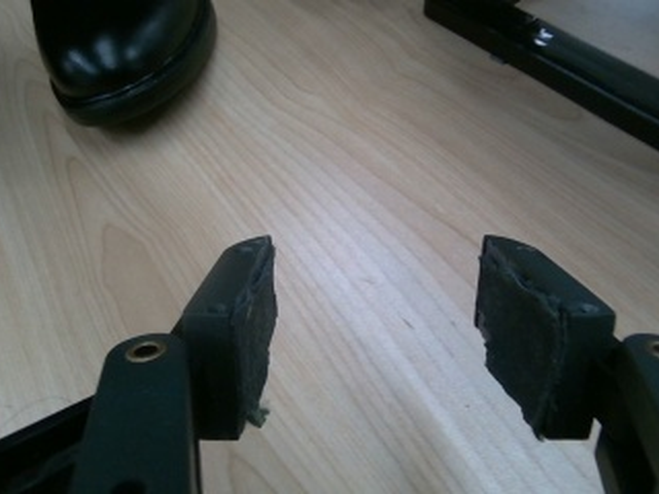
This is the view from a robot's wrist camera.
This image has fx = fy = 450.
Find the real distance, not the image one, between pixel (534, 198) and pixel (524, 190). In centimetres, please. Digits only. 0.6
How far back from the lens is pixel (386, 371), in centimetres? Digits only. 16.8
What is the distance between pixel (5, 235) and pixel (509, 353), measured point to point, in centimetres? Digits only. 24.3
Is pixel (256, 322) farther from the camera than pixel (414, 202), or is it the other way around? pixel (414, 202)
